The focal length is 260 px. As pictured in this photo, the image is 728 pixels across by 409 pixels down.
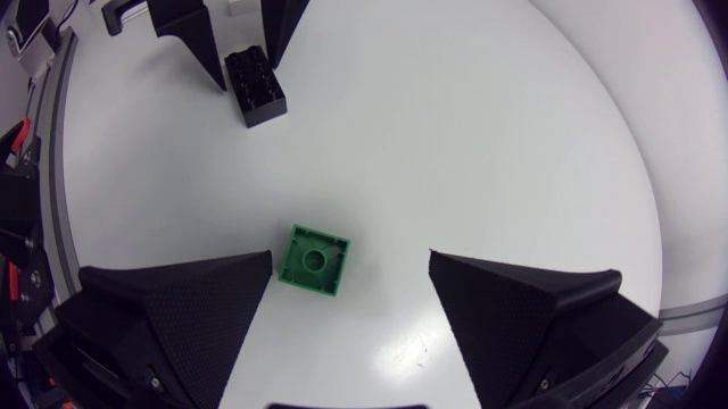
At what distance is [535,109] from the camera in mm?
233

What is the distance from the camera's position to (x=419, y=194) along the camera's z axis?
175 millimetres

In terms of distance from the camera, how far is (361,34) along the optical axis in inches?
8.53

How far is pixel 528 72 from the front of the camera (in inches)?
10.10

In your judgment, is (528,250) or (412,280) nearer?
(412,280)

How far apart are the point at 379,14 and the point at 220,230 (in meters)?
0.260

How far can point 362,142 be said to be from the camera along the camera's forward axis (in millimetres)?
180

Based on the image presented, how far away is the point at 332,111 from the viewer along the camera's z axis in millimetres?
184

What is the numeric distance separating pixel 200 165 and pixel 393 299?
0.156 m

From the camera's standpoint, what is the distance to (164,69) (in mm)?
173

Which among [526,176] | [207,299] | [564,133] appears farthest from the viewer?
[564,133]

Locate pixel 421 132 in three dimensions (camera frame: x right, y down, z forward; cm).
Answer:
(5.1, -4.5, 19.1)

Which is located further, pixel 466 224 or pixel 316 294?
pixel 466 224

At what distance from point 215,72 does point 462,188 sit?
19.3 cm

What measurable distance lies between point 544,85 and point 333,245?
336 millimetres

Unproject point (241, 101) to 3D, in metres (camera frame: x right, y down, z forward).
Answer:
(-0.076, -0.060, 0.156)

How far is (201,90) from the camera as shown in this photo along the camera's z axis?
0.566 ft

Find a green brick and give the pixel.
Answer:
[313,258]
